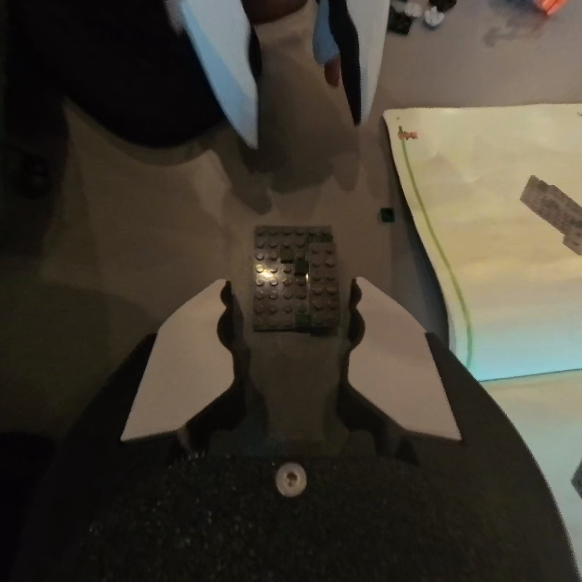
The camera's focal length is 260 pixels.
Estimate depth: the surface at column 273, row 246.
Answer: 162 millimetres
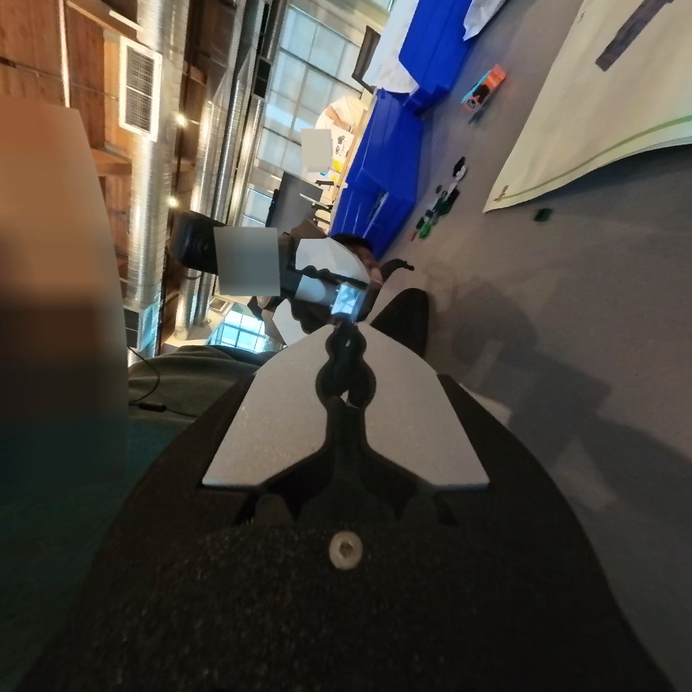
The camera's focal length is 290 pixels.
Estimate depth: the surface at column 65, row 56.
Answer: 2095 millimetres
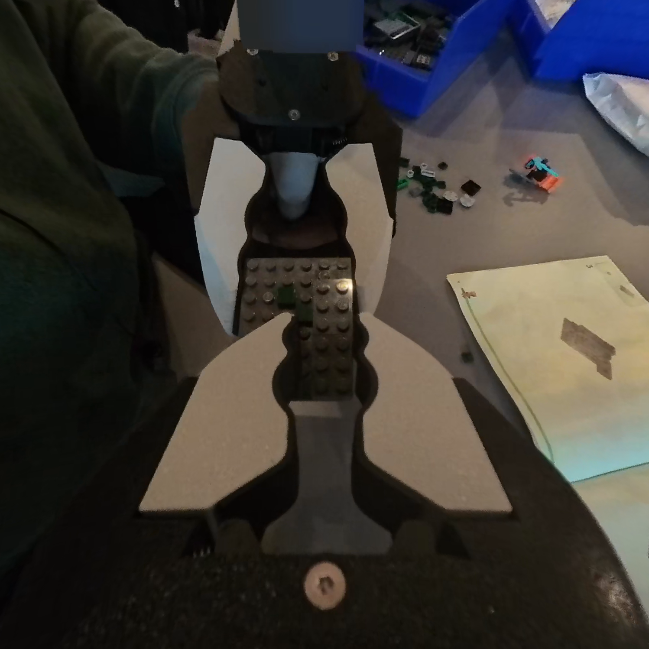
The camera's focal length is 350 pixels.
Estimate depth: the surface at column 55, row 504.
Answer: 183 millimetres
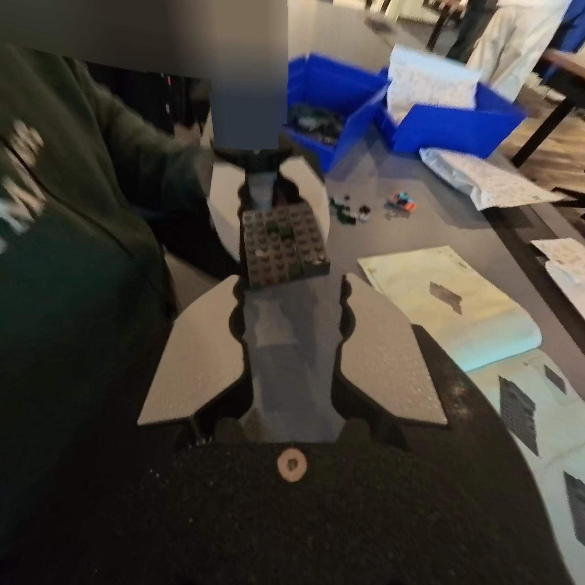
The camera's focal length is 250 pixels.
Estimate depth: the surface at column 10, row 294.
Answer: 128 millimetres
